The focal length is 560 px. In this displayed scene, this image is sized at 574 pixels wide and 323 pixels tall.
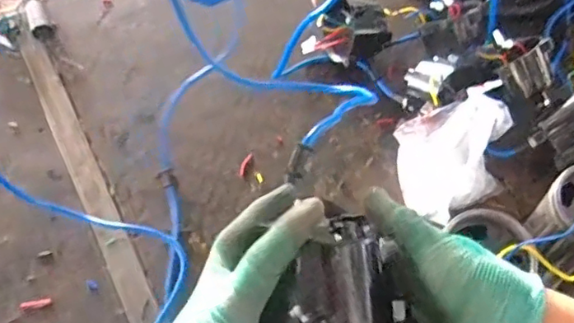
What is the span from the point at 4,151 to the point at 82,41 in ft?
0.634

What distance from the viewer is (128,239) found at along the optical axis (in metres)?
0.704

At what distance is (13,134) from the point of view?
0.793 metres

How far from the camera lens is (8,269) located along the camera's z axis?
2.287 feet

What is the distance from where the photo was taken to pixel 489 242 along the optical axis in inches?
19.88

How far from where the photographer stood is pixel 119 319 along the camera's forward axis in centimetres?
65.8

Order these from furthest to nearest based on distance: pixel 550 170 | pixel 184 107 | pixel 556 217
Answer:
pixel 184 107 → pixel 550 170 → pixel 556 217

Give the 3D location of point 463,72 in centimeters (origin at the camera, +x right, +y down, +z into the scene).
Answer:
(24.9, -12.5, 76.5)

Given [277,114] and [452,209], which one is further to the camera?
[277,114]

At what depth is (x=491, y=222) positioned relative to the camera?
506mm

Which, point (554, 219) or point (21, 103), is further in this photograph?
point (21, 103)

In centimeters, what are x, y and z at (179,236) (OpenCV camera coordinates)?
(-12.8, 9.1, 69.4)

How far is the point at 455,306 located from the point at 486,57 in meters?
0.501

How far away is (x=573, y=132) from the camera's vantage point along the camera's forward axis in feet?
2.162

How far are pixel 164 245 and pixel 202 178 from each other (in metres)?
0.095

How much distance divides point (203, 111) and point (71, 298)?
0.901ft

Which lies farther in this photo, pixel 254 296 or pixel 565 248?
pixel 565 248

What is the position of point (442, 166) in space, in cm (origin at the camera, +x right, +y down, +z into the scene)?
(19.3, 0.7, 67.3)

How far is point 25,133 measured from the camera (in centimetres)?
79.3

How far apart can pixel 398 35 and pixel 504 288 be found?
536 mm

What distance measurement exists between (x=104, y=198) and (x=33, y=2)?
35.9 cm

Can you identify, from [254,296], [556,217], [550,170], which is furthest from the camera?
[550,170]

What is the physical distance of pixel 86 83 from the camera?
0.825 metres
